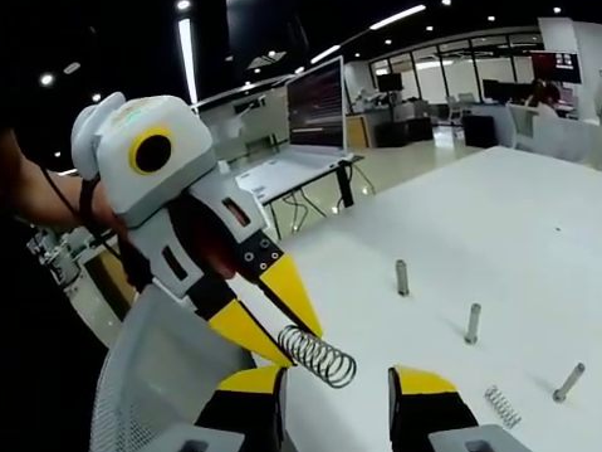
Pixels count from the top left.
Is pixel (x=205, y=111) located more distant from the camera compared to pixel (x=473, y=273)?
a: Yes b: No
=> a
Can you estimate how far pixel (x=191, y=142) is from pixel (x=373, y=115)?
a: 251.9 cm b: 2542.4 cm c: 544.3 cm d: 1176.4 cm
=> c
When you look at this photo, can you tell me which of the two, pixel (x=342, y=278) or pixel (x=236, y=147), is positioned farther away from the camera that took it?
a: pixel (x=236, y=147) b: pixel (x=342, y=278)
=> a
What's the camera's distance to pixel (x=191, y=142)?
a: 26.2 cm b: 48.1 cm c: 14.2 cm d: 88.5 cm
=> c
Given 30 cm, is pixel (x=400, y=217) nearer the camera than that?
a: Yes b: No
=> b
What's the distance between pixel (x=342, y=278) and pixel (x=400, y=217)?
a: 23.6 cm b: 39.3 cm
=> a
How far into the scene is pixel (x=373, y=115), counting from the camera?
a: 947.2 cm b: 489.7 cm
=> b
